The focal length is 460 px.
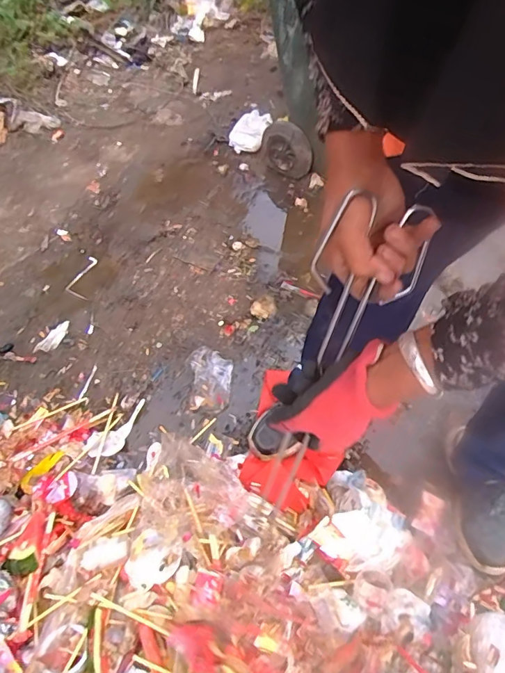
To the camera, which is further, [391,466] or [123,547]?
[391,466]

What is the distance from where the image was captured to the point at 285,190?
159.2 cm

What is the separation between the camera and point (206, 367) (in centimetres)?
108.6

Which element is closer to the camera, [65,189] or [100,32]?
[65,189]

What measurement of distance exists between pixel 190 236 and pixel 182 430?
0.674m

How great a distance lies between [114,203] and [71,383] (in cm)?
73.9

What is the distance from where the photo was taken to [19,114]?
1.899 metres

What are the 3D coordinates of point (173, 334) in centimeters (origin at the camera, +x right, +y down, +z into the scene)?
(-20.9, -0.5, 122.3)

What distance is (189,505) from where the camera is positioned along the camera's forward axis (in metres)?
0.820

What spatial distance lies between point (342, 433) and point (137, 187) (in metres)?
1.451

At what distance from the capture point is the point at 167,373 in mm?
1155

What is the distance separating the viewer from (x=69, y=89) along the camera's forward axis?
2058 mm

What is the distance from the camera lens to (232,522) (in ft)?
2.606

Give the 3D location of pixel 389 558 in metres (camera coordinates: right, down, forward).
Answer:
(0.238, 0.386, 0.801)

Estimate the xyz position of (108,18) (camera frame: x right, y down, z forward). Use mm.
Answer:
(-708, -1569, 2273)

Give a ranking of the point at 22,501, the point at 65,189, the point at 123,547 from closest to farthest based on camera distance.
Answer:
the point at 123,547 < the point at 22,501 < the point at 65,189

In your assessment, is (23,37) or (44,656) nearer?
(44,656)

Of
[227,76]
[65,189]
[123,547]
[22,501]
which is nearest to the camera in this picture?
[123,547]

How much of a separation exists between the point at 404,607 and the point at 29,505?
2.395ft

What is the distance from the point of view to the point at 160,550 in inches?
30.63

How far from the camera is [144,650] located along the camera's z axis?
0.708m

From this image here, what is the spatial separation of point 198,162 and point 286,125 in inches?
14.50

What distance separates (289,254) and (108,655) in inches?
41.70
